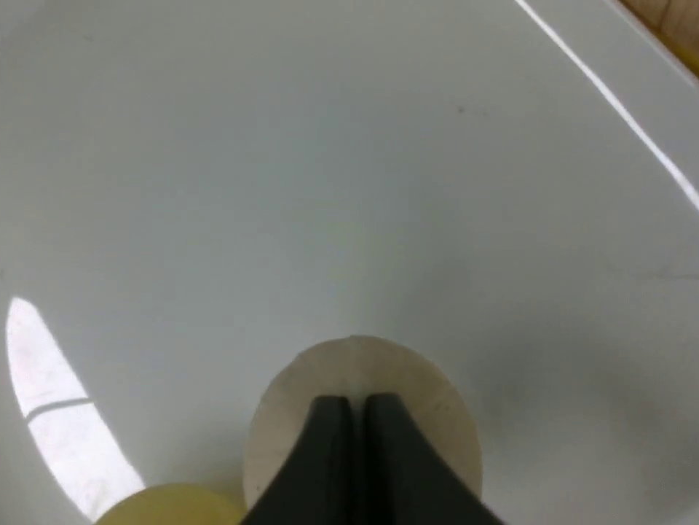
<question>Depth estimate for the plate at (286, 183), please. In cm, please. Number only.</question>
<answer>21.5</answer>
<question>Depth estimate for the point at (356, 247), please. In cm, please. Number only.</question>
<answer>20.4</answer>
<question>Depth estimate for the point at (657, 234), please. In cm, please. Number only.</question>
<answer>17.7</answer>
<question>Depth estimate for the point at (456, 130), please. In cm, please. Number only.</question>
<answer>20.3</answer>
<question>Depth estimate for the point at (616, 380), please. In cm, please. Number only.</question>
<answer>17.4</answer>
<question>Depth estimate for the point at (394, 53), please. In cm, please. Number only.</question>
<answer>21.4</answer>
